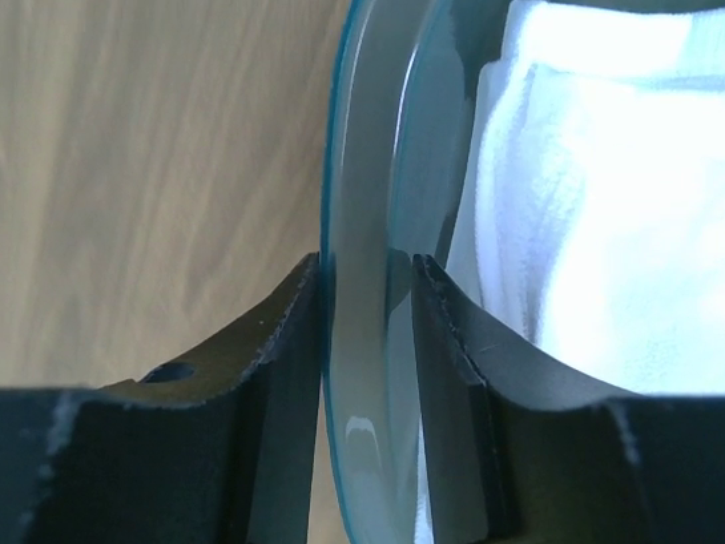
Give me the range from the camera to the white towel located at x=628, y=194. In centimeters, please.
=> The depth is 17.8 cm.
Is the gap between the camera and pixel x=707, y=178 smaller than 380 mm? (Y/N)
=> Y
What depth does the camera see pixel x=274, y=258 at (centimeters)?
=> About 26.0 cm.
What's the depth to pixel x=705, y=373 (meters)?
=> Close to 0.194 m.
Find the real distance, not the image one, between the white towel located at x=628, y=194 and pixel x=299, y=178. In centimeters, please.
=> Roughly 14.2 cm.
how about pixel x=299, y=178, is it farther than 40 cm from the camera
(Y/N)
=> N
